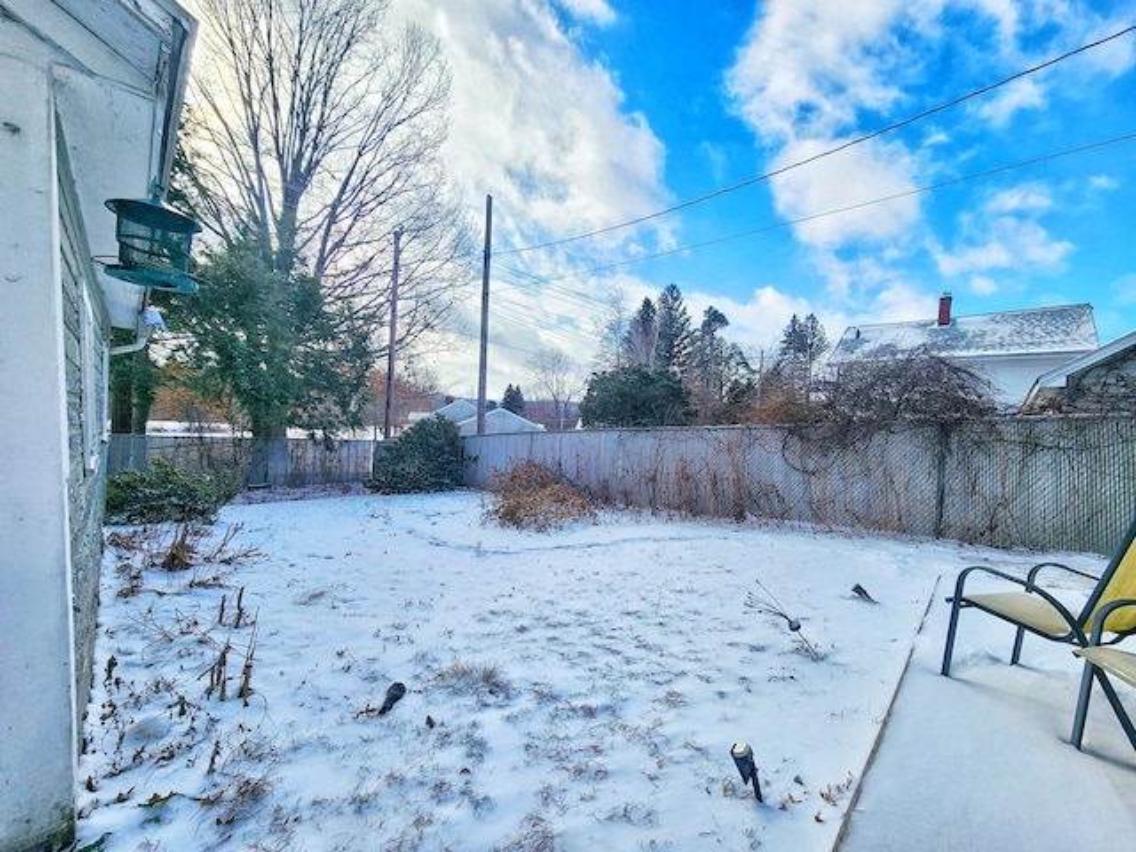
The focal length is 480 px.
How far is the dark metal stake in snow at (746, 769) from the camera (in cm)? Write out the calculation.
Opposite edges: (737, 743), (762, 802)
Real size ~ 20.5 cm
Apparent size = sqrt((762 - 737)**2 + (802 - 743)**2) = 64 px
Distance from the camera = focal length * real size / apparent size = 480 * 20.5 / 64 = 153.8 cm
